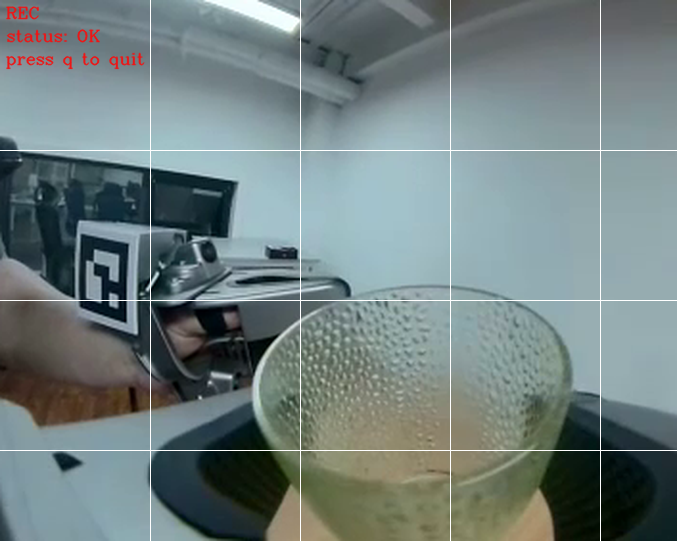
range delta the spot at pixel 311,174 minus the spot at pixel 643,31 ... 2.31 metres
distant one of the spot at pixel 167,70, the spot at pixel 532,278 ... the spot at pixel 167,70
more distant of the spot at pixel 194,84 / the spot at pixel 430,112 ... the spot at pixel 194,84
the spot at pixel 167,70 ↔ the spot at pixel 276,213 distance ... 1.74 metres
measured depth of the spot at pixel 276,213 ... 3.07 metres
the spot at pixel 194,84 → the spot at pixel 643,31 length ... 3.22 metres
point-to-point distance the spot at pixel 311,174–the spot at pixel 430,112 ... 1.46 metres
